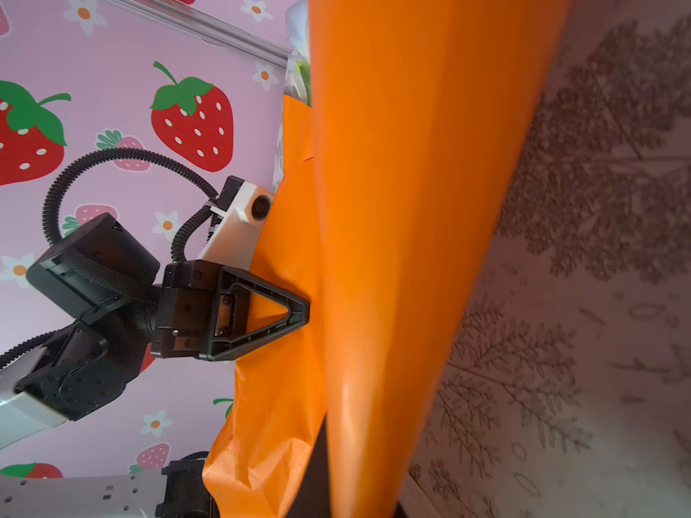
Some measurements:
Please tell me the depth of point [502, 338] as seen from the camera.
approximately 13.9 centimetres
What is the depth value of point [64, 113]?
approximately 55.5 centimetres
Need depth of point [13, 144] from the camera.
approximately 53.2 centimetres
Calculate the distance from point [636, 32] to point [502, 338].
approximately 12.2 centimetres
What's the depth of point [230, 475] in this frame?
approximately 21.4 centimetres
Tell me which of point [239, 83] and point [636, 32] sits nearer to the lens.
point [636, 32]
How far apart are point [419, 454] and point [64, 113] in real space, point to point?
approximately 79.3 centimetres
